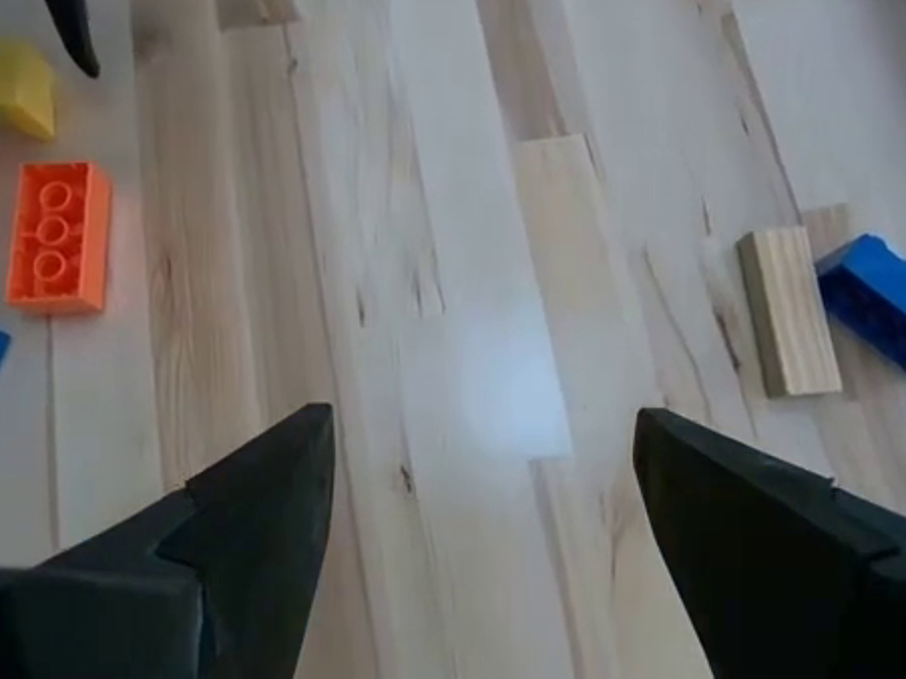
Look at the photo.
Say how far the tool tip is from the orange block at (55, 286). Give it in cm. Digits only.

24.0

